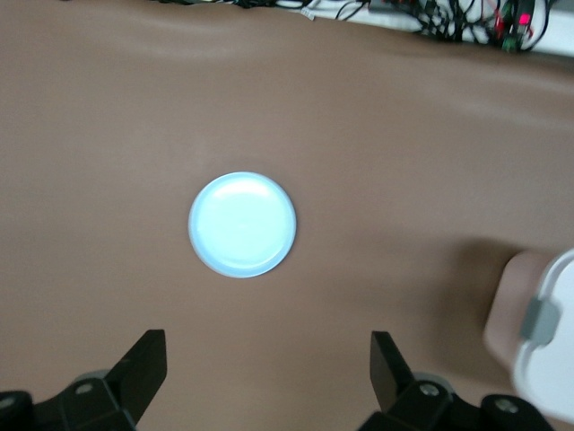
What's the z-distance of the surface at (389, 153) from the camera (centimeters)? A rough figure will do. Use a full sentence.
The surface at (389, 153) sits 62 centimeters from the camera.
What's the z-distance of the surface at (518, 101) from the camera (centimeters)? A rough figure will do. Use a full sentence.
The surface at (518, 101) sits 60 centimeters from the camera.
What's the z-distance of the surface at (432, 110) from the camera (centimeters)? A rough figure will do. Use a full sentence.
The surface at (432, 110) sits 61 centimeters from the camera.
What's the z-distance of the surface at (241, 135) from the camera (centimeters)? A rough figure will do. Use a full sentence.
The surface at (241, 135) sits 62 centimeters from the camera.
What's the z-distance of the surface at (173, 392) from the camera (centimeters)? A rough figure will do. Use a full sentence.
The surface at (173, 392) sits 65 centimeters from the camera.
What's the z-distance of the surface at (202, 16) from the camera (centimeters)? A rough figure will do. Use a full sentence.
The surface at (202, 16) sits 62 centimeters from the camera.
